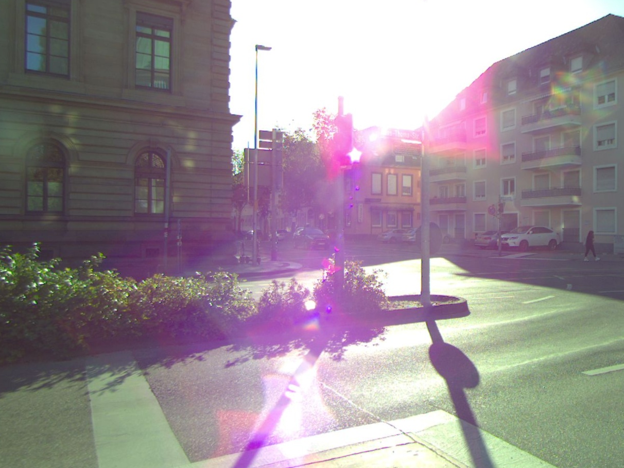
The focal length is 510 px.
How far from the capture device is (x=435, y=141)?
4655 cm

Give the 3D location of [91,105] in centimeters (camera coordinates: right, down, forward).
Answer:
(-770, -435, 1826)

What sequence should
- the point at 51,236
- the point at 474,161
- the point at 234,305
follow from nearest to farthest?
the point at 234,305
the point at 51,236
the point at 474,161

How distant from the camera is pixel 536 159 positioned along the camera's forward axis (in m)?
35.4

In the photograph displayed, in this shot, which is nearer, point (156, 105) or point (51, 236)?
point (51, 236)

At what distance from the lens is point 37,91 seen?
17255mm

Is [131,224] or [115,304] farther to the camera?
[131,224]

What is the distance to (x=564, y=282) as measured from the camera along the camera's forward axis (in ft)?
41.8

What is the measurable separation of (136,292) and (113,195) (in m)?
12.7

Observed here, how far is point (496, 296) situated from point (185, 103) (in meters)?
14.3

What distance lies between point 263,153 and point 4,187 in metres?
11.5

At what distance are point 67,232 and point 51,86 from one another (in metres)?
4.80

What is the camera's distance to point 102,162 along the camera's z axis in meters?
18.5

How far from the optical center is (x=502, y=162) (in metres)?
40.2

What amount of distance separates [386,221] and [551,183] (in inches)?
961

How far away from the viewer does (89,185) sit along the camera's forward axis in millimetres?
18268

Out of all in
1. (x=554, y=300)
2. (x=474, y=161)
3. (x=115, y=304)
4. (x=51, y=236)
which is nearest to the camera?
(x=115, y=304)

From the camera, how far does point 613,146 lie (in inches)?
1221

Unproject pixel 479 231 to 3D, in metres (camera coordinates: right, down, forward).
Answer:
(12.05, -0.16, 35.65)

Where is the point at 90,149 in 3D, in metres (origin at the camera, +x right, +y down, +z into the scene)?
(-7.73, -2.88, 18.30)

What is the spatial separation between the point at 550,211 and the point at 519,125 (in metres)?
6.60

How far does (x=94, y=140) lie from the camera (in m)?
18.3

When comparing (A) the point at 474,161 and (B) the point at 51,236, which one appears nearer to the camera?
(B) the point at 51,236
